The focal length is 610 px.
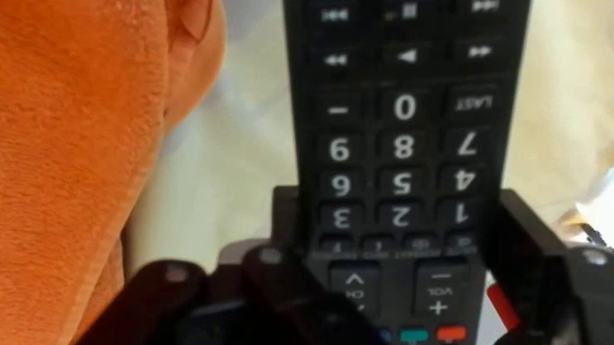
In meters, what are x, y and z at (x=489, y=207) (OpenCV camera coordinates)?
(0.045, 0.009, 0.152)

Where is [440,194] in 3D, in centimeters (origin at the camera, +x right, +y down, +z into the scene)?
(3.2, 0.5, 14.8)

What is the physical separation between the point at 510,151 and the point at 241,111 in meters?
0.139

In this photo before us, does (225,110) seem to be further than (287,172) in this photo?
No

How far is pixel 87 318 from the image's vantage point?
0.825ft

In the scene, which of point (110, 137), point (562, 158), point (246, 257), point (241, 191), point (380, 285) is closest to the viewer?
point (246, 257)

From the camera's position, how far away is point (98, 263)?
231 millimetres

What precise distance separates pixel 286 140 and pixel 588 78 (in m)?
0.146

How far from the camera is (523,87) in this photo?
279 millimetres

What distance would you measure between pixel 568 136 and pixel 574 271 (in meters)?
0.208

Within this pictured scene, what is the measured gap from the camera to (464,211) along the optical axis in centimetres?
15.1

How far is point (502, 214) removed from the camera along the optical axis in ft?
0.504

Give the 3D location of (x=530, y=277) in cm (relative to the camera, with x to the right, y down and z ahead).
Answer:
(5.0, 2.3, 13.8)

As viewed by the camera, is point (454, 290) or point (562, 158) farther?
point (562, 158)

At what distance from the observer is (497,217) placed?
0.156 meters

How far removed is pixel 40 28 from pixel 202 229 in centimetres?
13.2

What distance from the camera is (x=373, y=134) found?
139 millimetres

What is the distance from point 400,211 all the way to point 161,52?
0.299ft

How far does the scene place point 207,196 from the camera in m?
0.269

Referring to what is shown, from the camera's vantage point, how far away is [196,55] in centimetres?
21.0

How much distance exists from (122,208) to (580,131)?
225mm

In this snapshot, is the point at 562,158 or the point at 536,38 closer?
the point at 536,38

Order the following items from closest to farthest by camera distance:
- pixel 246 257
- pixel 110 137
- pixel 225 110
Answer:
pixel 246 257 < pixel 110 137 < pixel 225 110
